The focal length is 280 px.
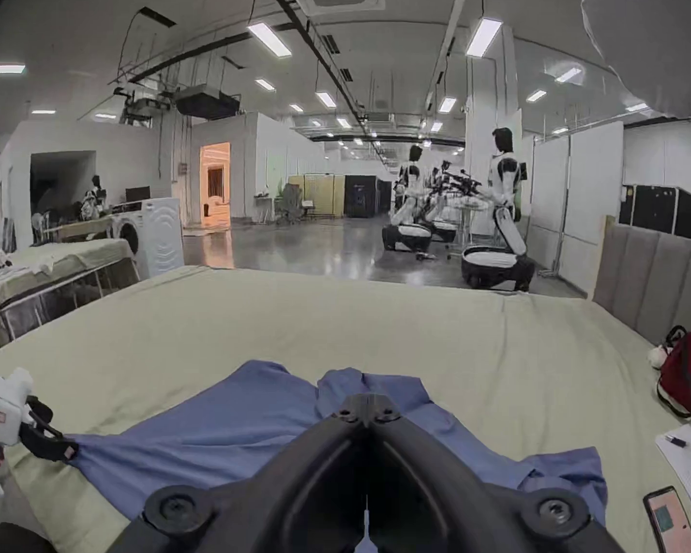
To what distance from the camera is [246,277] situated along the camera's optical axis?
1.12 m

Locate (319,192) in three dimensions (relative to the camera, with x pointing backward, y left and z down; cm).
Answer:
(-778.3, 79.3, -244.0)

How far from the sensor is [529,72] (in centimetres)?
483.0

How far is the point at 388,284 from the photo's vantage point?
3.494 ft

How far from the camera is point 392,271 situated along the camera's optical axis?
2.97 metres

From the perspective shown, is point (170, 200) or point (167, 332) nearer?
point (167, 332)

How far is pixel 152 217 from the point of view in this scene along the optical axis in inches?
89.10

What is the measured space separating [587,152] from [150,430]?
3599mm

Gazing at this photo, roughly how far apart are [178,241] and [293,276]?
2281 millimetres

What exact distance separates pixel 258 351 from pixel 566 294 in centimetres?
286.9

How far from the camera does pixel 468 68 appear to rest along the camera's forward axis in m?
4.46

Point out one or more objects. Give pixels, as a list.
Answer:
- phone (672, 533)

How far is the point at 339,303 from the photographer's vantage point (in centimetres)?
87.1

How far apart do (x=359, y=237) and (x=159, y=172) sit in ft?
20.12

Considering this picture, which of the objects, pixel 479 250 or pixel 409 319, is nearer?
pixel 409 319

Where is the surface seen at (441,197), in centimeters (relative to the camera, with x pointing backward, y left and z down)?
(-454.3, -168.5, -141.2)

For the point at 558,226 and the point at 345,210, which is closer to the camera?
the point at 558,226

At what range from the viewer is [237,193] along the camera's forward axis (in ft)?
22.65
